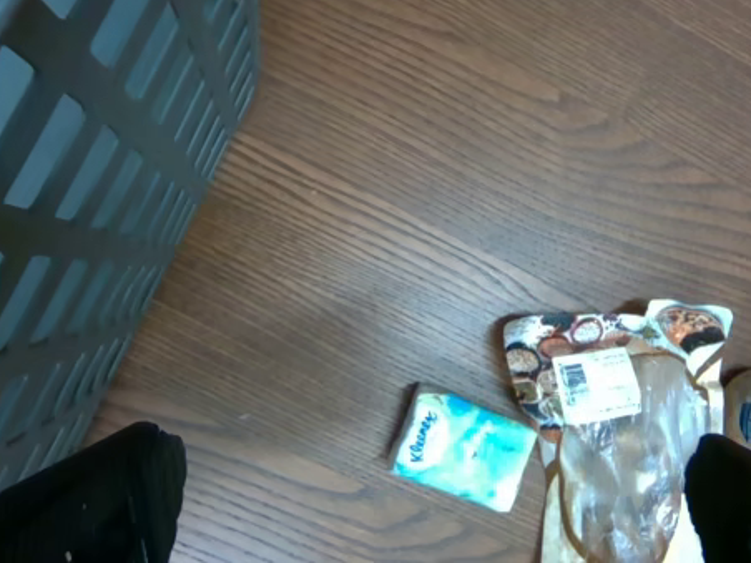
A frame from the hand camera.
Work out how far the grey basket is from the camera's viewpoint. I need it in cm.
12.4 cm
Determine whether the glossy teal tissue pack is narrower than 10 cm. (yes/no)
Yes
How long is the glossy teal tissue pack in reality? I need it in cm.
7.5 cm
